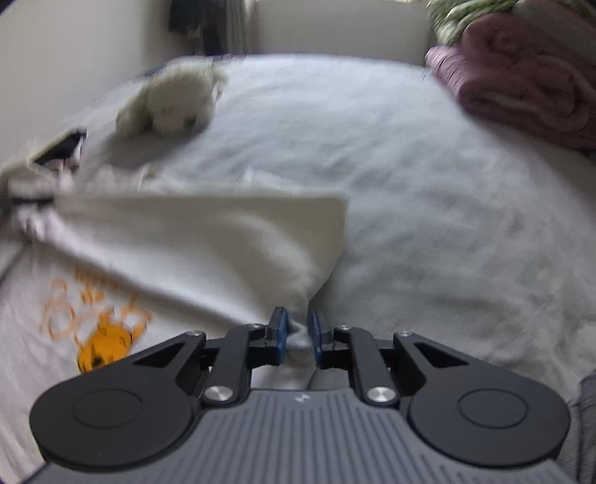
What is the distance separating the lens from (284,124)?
445mm

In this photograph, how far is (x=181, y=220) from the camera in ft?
0.677

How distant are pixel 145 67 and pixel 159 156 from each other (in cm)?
206.2

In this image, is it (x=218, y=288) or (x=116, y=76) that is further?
(x=116, y=76)

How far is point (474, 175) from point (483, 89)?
381mm

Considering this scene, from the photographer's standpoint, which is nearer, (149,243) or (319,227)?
(319,227)

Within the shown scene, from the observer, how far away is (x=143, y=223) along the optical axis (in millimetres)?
223

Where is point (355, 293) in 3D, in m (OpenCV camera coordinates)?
(0.038, 0.032, 0.189)

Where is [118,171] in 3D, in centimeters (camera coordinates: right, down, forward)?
(-29.0, -12.1, 36.1)

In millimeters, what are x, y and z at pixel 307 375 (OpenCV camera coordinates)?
(4, 66, 133)

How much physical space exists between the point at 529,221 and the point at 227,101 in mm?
678

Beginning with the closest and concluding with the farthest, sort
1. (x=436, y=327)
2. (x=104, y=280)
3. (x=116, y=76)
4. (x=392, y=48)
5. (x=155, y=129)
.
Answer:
(x=436, y=327), (x=104, y=280), (x=155, y=129), (x=116, y=76), (x=392, y=48)

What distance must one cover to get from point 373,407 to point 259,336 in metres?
0.055

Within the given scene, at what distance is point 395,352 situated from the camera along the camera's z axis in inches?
3.31

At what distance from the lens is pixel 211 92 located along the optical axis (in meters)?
0.410

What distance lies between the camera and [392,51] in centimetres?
165.3

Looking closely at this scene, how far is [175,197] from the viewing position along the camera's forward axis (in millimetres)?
215

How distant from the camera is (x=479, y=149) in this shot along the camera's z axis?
0.374 m

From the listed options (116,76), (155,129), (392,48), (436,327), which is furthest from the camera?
(392,48)

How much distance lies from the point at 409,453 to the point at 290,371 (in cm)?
10.4

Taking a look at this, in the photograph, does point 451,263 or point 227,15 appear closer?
point 451,263

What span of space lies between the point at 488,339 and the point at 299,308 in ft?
0.433

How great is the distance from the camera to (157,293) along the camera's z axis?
0.603 ft
